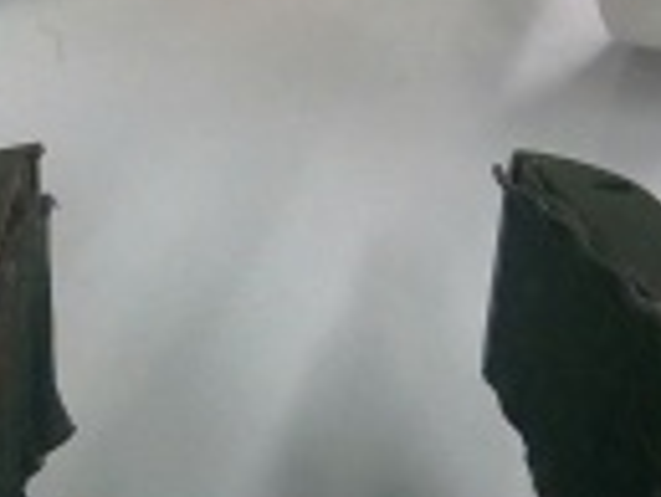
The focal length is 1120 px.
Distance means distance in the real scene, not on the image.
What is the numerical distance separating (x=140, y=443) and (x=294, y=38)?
2.56 inches

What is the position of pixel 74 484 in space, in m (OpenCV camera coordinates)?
(-0.027, 0.025, 0.116)

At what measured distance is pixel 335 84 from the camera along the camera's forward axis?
0.15m

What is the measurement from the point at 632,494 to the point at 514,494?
0.153 ft

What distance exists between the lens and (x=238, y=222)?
0.454 ft

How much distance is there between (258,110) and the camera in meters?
0.15

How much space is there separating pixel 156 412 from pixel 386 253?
0.04 meters

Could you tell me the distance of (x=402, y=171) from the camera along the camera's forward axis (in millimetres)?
147

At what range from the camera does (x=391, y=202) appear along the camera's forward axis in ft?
0.47

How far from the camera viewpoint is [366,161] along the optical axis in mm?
147

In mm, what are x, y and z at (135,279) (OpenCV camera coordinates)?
(-23, 4, 131)

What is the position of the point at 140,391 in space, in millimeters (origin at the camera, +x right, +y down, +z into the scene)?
(-21, 16, 123)

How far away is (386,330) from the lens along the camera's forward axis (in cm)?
13.4

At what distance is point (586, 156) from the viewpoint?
15.4cm

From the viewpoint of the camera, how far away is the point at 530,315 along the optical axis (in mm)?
95
